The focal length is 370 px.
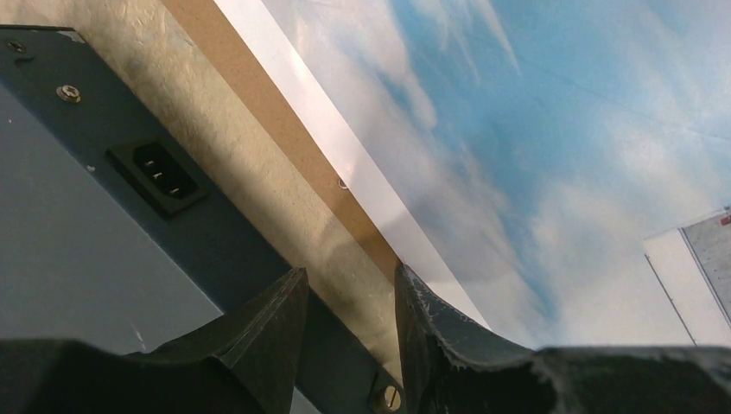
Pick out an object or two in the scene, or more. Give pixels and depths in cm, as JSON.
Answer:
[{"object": "power socket", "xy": [158, 176], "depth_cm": 14.0}]

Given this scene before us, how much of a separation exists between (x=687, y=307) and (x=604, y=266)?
3.1 cm

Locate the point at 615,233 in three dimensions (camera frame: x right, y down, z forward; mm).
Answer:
(85, 9, 123)

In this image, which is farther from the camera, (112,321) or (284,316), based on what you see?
(112,321)

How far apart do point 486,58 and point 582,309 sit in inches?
3.86

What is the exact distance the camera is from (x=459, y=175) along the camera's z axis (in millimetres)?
131

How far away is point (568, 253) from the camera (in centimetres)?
13.0

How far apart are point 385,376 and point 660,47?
0.162 metres

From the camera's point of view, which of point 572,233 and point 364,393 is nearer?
point 572,233

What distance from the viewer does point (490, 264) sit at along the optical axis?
0.461 feet

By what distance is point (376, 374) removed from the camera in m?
0.170

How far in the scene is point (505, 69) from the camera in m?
0.114

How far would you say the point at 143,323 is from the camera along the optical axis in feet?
0.478

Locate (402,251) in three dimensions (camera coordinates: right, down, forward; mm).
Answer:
(15, 18, 148)

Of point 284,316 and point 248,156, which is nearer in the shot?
point 284,316

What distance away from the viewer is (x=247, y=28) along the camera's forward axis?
0.433ft

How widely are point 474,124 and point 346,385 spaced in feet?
0.377

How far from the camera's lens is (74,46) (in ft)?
0.477
